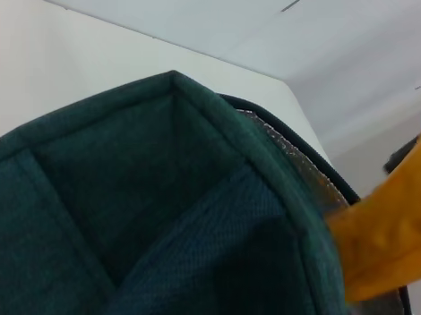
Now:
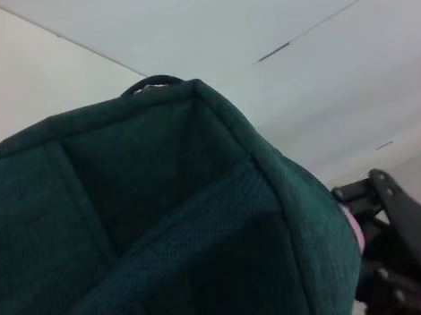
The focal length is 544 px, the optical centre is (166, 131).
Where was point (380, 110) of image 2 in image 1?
[416, 49]
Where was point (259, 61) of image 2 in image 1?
[281, 12]
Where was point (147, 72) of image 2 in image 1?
[163, 36]
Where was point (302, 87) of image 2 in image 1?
[329, 34]
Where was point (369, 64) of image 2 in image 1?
[401, 3]
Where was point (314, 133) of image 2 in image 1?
[347, 80]
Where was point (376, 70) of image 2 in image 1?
[409, 8]
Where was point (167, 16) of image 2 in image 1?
out of view
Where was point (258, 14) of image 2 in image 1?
out of view
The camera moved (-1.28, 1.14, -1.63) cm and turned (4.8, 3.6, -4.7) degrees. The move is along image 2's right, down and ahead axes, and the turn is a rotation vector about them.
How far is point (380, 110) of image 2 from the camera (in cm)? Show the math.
Match in image 1: (416, 49)
Lens distortion: small
Without the rotation = (416, 49) rotated by (-4.8, -3.6, 4.7) degrees = (378, 115)
Disparity in y = 115 - 110 = 5 px, too small to triangulate
Estimated depth ≈ 105.4 cm
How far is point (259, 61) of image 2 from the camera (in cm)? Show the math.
Match in image 1: (281, 12)
Lens distortion: small
Without the rotation = (281, 12) rotated by (-4.8, -3.6, 4.7) degrees = (252, 68)
Disparity in x = 252 - 259 = -7 px, too small to triangulate
Estimated depth ≈ 69.3 cm
